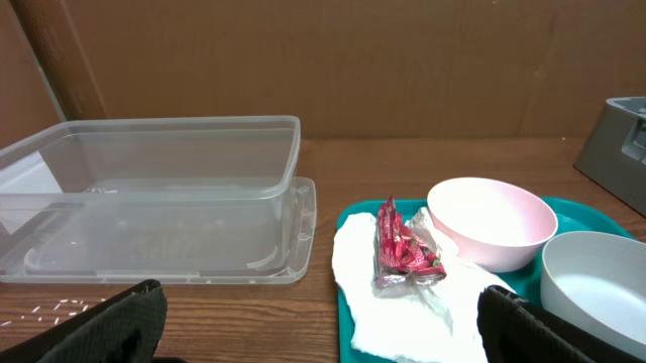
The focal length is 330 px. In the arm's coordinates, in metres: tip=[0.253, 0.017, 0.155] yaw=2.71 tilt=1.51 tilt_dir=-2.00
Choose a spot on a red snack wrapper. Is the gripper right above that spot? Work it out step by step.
Red snack wrapper: at (407, 262)
Where the gripper would land: below the image
Error right in the image ≈ 0.074 m
Error up in the image ≈ 0.157 m
Image right, in the arm's axes = (cos(yaw), sin(yaw)) = (cos(2.71), sin(2.71)) = (-0.908, 0.418)
Image up, in the arm's axes = (-sin(yaw), cos(yaw)) = (-0.418, -0.908)
Move = error right · image right + error up · image up = 0.074 · (-0.908, 0.418) + 0.157 · (-0.418, -0.908) = (-0.133, -0.112) m
Target = tip + move = (0.253, 0.017) + (-0.133, -0.112) = (0.120, -0.095) m
Distance to move = √((-0.133)² + (-0.112)²) = 0.174 m
Lined up (within 0.02 m)? 0.174 ≥ 0.02, so no
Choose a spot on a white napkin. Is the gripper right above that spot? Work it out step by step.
White napkin: at (436, 311)
Where the gripper would land: below the image
Error right in the image ≈ 0.090 m
Error up in the image ≈ 0.113 m
Image right, in the arm's axes = (cos(yaw), sin(yaw)) = (cos(2.71), sin(2.71)) = (-0.908, 0.418)
Image up, in the arm's axes = (-sin(yaw), cos(yaw)) = (-0.418, -0.908)
Move = error right · image right + error up · image up = 0.090 · (-0.908, 0.418) + 0.113 · (-0.418, -0.908) = (-0.129, -0.065) m
Target = tip + move = (0.253, 0.017) + (-0.129, -0.065) = (0.124, -0.048) m
Distance to move = √((-0.129)² + (-0.065)²) = 0.144 m
Lined up (within 0.02 m)? 0.144 ≥ 0.02, so no
